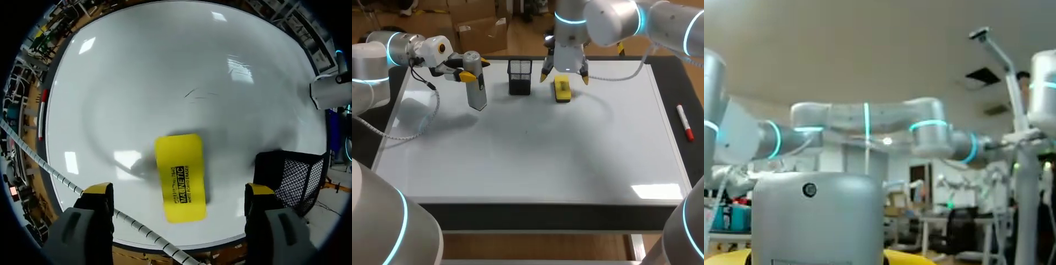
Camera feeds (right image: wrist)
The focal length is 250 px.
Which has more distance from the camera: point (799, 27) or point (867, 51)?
Point (867, 51).
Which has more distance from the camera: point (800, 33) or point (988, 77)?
Point (988, 77).
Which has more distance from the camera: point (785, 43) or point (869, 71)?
Point (869, 71).
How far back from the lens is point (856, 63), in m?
3.0 m.
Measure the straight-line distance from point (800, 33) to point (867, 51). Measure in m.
0.8 m.
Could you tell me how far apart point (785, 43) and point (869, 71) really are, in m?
1.2 m.
